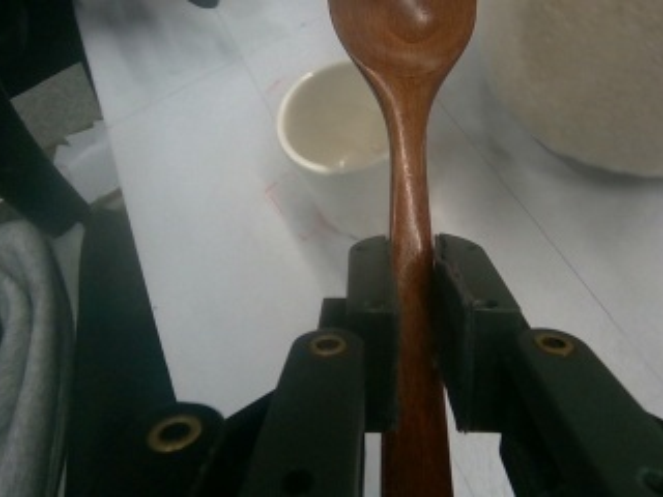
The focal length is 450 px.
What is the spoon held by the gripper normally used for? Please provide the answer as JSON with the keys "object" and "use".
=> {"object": "spoon", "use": "stirring, serving or eating food"}
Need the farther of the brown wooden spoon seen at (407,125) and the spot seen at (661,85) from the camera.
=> spot seen at (661,85)
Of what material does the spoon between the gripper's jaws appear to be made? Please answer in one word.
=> Wood
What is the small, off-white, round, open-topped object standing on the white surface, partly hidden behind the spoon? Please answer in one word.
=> Cup
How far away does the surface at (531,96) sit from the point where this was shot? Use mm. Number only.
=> 190
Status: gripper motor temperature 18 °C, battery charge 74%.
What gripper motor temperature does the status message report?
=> The reported gripper motor temperature is 18 °C.
